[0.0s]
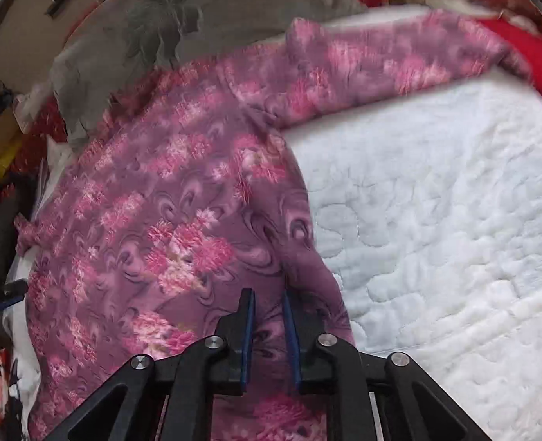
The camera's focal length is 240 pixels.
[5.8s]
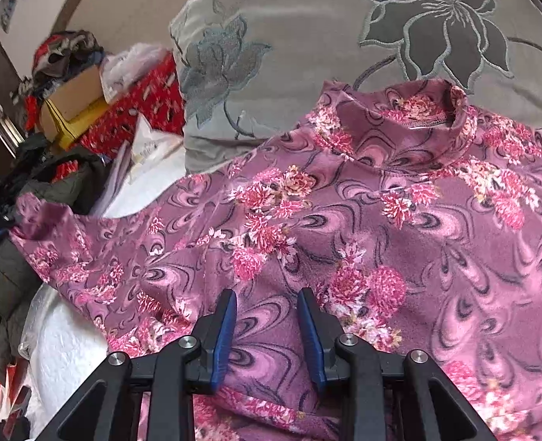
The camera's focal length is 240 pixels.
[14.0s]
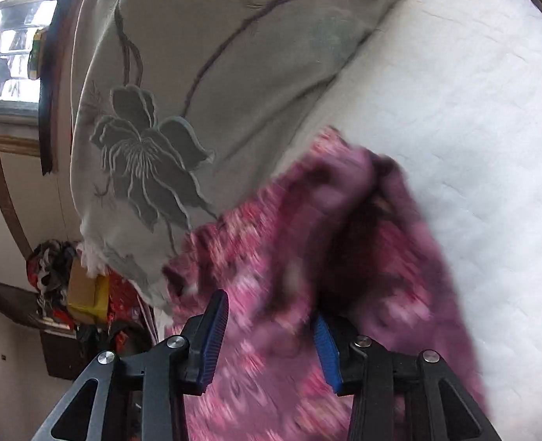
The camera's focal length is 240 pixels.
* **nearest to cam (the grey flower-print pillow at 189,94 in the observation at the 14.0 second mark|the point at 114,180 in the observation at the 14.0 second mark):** the grey flower-print pillow at 189,94 in the observation at the 14.0 second mark
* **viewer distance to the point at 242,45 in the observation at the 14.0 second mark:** 14 cm
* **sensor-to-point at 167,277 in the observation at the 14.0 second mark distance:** 29 cm
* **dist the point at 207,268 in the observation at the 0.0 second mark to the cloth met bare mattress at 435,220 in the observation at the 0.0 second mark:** 13 cm
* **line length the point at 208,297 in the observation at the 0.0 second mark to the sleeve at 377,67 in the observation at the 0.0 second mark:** 23 cm
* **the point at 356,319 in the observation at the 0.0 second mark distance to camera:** 11 cm
